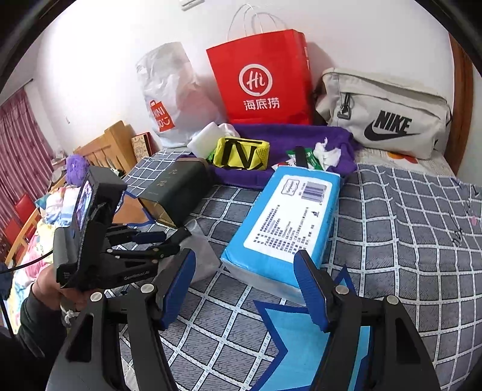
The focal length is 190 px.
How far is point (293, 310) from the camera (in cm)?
16.7
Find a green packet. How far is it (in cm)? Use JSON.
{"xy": [313, 163], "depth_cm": 32.7}
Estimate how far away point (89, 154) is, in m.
1.175
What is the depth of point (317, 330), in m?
0.143
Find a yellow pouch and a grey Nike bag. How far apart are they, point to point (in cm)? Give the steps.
Yellow pouch: pixel (248, 154), depth ≈ 35.3 cm
Grey Nike bag: pixel (389, 113), depth ≈ 26.6 cm
Gap across the image ≈ 31.1 cm
Depth gap = 35.3 − 26.6 = 8.7 cm
Straight-line distance = √(gap across the image² + depth gap²) = √(31.1² + 8.7²) = 32.3 cm
